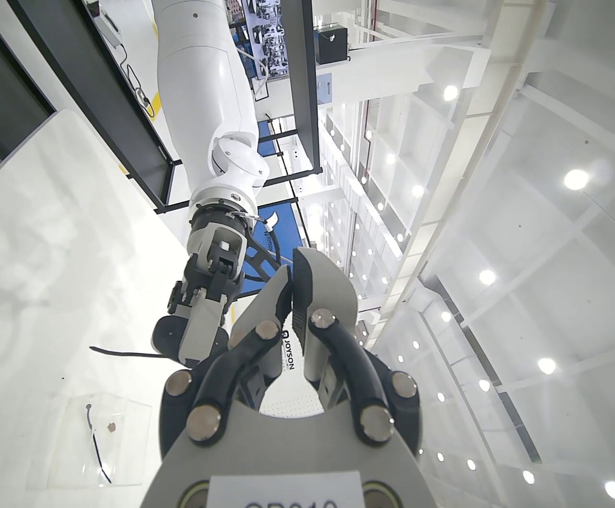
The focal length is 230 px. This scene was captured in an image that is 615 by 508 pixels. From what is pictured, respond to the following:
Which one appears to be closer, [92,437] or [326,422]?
[326,422]

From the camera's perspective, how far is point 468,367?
10.294 feet

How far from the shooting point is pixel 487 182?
8.506 ft

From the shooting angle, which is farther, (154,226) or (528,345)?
(528,345)

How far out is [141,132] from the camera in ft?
2.485

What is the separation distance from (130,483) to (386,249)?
407.9cm

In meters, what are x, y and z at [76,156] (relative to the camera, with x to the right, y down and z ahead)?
(-0.318, -0.119, 0.314)

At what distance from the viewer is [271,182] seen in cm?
82.0

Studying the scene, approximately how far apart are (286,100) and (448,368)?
4.193 m

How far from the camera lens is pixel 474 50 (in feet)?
6.458

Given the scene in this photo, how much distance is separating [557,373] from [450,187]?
7.158ft

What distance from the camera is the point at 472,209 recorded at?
281.6cm

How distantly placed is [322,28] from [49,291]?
2703 mm

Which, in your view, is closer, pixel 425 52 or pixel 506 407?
pixel 425 52

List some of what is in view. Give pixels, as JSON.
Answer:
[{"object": "black zip tie", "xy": [125, 354]}]

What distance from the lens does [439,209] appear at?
2963 millimetres

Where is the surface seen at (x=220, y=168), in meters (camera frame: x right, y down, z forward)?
(-0.104, -0.091, 0.291)

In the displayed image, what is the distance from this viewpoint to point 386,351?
4.995m
